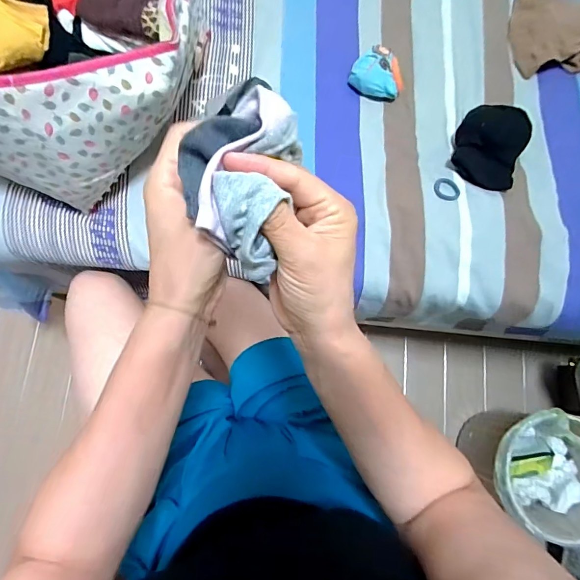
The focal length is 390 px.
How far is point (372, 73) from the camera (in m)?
0.626
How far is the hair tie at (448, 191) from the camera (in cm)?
61.6
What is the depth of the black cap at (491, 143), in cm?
62.8
